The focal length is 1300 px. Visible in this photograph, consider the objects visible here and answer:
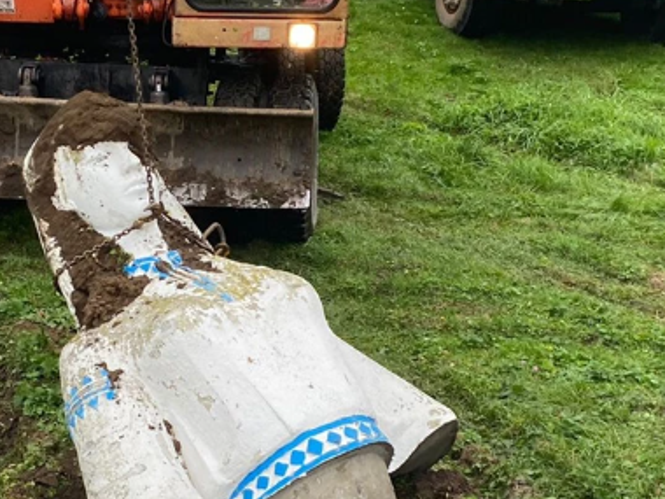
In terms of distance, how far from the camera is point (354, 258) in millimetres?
6823

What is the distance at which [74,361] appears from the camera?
14.5ft

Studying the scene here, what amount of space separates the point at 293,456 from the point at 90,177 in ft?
5.52

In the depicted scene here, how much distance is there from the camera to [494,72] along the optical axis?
10973 mm

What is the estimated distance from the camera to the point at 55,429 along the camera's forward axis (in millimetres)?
4885

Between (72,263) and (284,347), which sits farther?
(72,263)

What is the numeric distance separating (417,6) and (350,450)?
9.76 meters

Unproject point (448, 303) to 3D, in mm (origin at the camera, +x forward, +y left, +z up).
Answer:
(6289, -560, -262)

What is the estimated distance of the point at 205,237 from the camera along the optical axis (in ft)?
16.6

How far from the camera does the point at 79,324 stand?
4.72 metres

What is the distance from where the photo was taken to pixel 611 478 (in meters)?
4.67

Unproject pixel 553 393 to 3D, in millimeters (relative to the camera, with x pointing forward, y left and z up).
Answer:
(5321, -900, -585)

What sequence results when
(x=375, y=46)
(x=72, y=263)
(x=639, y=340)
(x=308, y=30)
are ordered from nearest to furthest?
(x=72, y=263), (x=639, y=340), (x=308, y=30), (x=375, y=46)

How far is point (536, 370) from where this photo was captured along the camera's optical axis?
5.55 m

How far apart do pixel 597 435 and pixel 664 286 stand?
195 cm

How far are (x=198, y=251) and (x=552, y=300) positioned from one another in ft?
7.17

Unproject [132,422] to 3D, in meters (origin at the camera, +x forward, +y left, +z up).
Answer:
(4.11, 0.64, -0.55)

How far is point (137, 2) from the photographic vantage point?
7335mm

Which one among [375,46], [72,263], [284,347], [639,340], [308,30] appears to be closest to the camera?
[284,347]

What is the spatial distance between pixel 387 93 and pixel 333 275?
3.84m

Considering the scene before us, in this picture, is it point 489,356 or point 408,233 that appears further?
point 408,233

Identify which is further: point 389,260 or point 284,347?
point 389,260

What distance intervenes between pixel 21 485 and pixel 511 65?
766cm
